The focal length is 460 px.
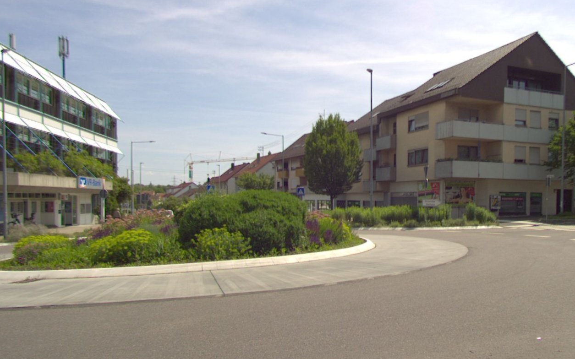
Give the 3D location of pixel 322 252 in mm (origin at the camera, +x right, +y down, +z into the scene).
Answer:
(957, 1901, 12031)

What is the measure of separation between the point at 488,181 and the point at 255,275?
98.2 ft

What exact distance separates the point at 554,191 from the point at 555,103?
23.4 ft

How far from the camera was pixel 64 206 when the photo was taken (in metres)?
40.4

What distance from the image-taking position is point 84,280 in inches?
388

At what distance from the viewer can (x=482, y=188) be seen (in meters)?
34.9

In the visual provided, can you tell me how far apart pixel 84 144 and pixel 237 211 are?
129 feet

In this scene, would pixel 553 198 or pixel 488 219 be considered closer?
pixel 488 219

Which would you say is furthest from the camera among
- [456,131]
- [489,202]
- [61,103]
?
[61,103]

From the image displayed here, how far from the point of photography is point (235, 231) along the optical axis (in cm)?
1211

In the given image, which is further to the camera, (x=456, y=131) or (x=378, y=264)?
(x=456, y=131)

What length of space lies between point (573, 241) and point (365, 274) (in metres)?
11.0

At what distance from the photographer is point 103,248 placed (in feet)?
38.1

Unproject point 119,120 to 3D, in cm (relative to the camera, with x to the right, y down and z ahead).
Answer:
(-2034, -688, 5873)

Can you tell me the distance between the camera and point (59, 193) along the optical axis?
114 feet

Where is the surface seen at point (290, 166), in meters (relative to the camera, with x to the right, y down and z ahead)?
(0.53, -1.87, 68.66)

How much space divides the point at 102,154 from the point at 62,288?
165 feet

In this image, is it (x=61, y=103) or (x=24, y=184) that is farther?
(x=61, y=103)

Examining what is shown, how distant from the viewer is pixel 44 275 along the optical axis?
1066 cm

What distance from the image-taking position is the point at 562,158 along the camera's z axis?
31960 mm

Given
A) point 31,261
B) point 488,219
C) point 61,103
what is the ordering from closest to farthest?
point 31,261 < point 488,219 < point 61,103

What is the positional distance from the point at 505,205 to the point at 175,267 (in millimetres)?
31693

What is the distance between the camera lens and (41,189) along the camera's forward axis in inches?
1246
